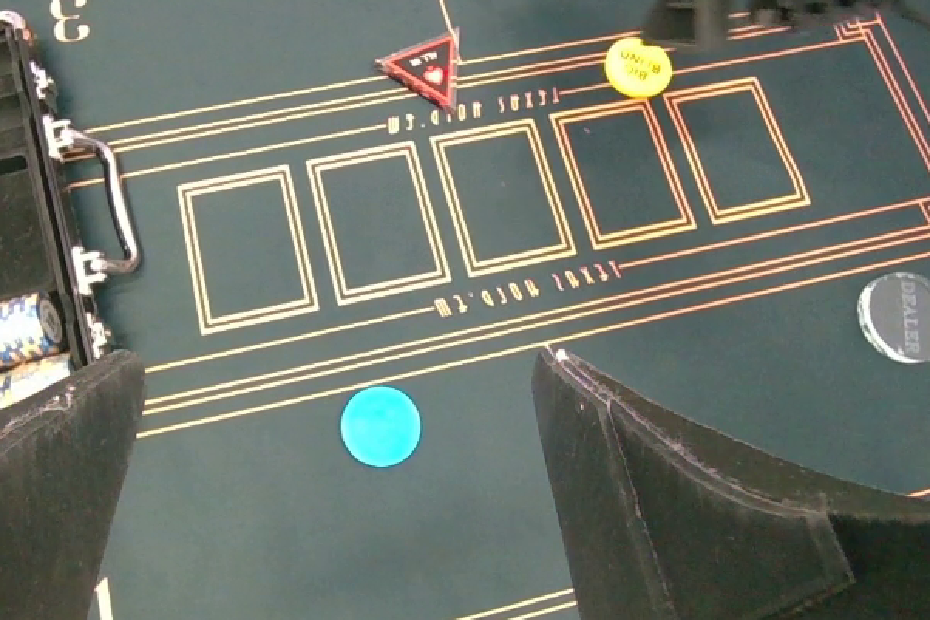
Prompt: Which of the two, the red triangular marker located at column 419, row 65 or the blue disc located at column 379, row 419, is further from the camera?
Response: The red triangular marker is further away.

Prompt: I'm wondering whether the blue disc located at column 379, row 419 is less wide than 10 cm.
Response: yes

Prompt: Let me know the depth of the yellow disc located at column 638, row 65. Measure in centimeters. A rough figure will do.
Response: 51 cm or so.

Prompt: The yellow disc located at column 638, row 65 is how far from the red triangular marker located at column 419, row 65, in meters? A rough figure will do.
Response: That's roughly 0.17 m.

